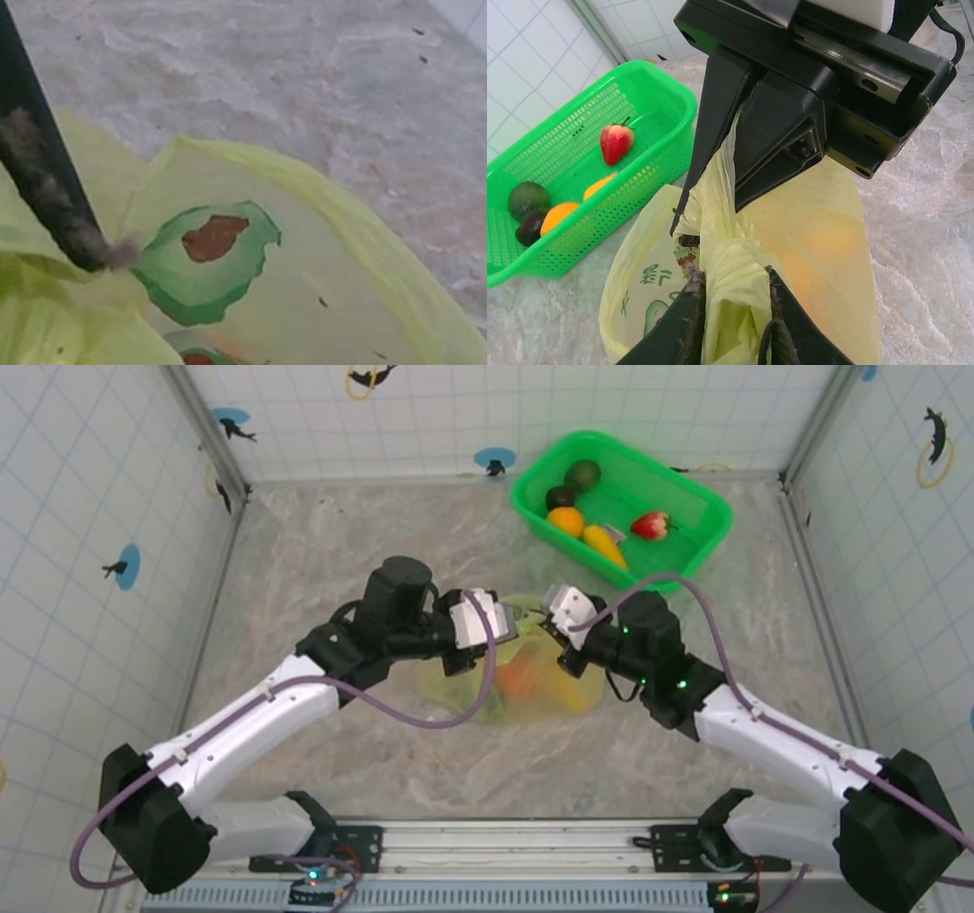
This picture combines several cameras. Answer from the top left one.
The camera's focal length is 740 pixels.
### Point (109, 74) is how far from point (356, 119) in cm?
My estimate is 18.5 centimetres.

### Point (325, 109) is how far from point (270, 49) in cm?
My estimate is 8.4 centimetres.

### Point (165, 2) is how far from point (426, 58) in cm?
My estimate is 23.5 centimetres.

